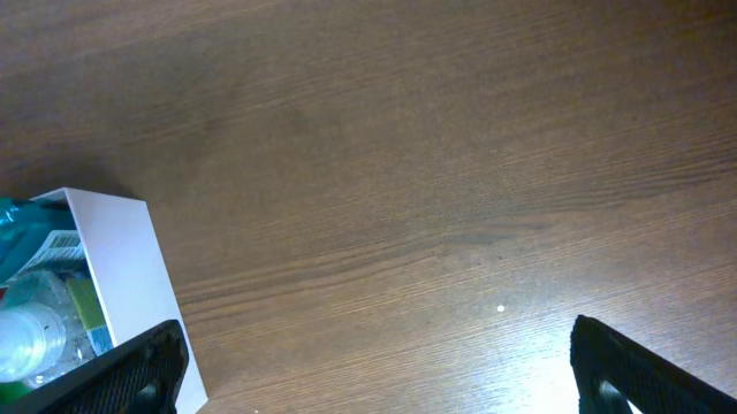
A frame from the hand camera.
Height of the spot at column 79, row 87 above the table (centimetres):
0.0
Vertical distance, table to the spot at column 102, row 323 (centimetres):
8.6
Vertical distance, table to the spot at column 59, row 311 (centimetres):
10.7
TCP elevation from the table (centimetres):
24.3
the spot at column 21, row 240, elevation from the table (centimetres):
10.8
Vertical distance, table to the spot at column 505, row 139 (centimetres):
0.0
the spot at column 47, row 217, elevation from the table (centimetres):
9.8
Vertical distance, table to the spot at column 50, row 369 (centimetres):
11.0
